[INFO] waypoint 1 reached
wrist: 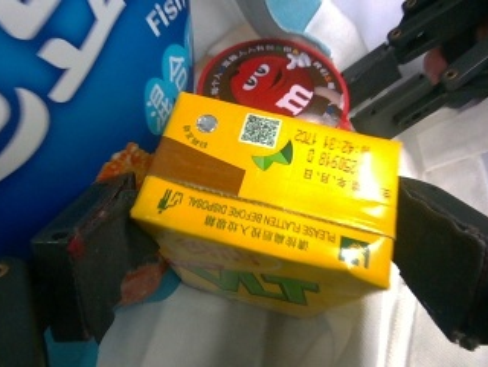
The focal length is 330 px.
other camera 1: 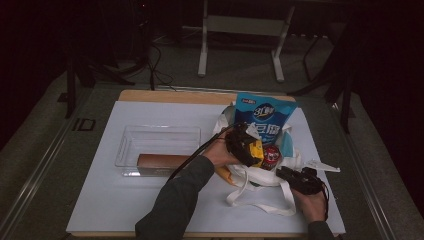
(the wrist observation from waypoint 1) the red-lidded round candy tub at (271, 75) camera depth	14.0cm.
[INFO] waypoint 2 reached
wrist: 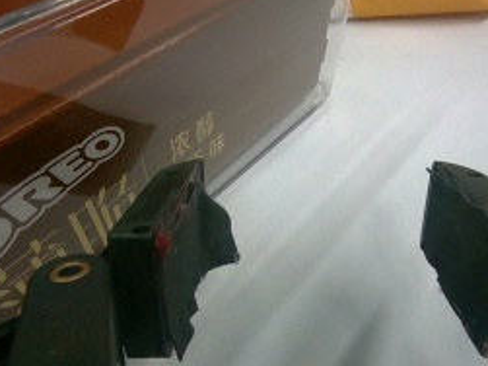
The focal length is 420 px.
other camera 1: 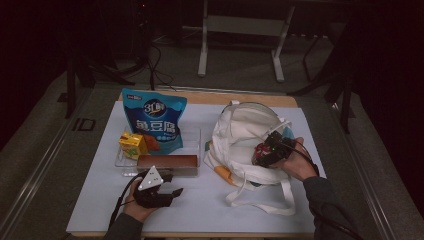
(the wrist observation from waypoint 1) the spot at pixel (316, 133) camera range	9.1cm.
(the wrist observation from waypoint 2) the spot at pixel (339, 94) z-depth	17.3cm.
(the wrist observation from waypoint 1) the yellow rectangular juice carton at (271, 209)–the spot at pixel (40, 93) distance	5.6cm.
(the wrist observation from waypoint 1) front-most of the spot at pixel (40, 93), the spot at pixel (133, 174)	The spot at pixel (40, 93).
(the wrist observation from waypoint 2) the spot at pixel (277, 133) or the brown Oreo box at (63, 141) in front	The brown Oreo box at (63, 141).
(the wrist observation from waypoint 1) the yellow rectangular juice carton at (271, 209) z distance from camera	8.2cm.
